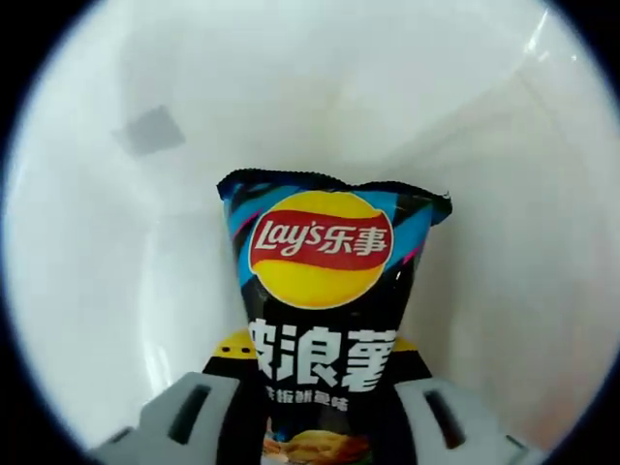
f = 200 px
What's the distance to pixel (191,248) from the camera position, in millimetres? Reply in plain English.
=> Pixel (191,248) is at a depth of 145 mm.
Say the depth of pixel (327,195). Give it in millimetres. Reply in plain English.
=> The distance from the camera to pixel (327,195) is 81 mm.
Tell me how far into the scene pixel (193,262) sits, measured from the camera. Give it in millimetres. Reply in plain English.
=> The camera sees pixel (193,262) at a depth of 143 mm.
